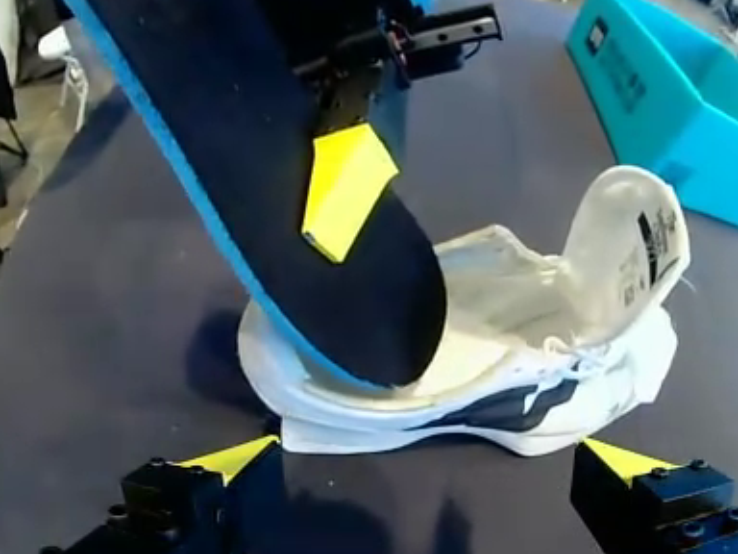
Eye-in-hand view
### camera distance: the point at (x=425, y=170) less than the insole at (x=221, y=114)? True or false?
False.

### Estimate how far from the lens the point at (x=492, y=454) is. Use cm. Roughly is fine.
24 centimetres.

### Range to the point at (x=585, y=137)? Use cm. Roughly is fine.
41 centimetres.

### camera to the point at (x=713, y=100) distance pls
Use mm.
482 millimetres.

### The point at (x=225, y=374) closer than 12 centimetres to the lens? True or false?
False.

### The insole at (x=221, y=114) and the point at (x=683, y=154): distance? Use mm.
424 millimetres.

